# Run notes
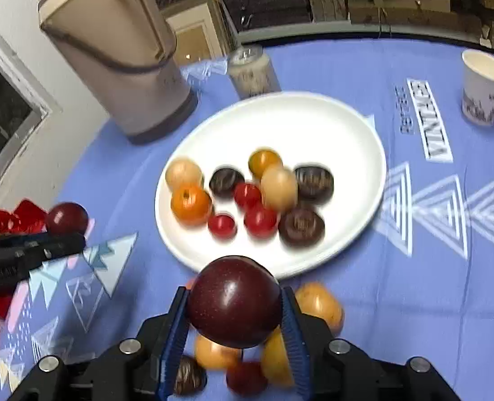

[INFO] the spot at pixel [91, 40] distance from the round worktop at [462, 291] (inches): 20.7
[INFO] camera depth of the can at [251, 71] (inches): 13.7
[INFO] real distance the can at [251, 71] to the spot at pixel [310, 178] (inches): 7.2
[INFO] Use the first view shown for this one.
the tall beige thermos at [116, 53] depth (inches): 13.0
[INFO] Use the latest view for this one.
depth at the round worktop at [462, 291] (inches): 7.0
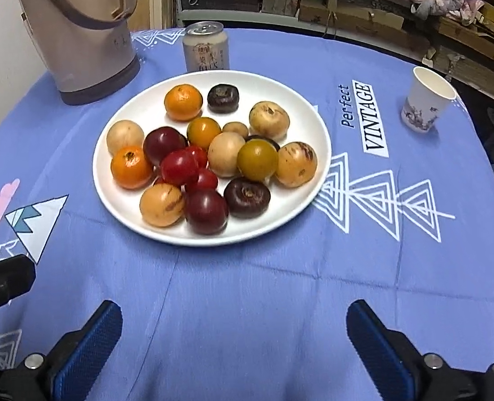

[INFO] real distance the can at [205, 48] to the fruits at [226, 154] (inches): 7.3
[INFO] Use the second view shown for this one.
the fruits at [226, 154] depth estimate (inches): 10.3
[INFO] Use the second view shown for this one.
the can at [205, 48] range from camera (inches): 13.2
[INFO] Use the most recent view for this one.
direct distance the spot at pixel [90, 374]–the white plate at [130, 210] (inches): 8.0
